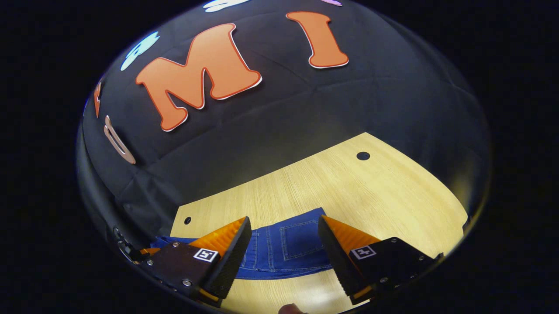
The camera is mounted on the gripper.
Question: Tell me how far it is between the spot at (380, 232) and the spot at (286, 183). Report lengths in mm. Reply in plain English.
Answer: ~354 millimetres

Question: From this vantage point, how far off is the spot at (251, 76) (mm)? Reply in plain English.
Answer: About 296 millimetres.

Question: Give me the depth of the spot at (380, 232). Report lengths in mm. Reply in plain English.
Answer: Roughly 222 millimetres.

Question: distance from camera to the spot at (340, 80) (mm)? Reply in plain English.
Answer: 352 millimetres or so.

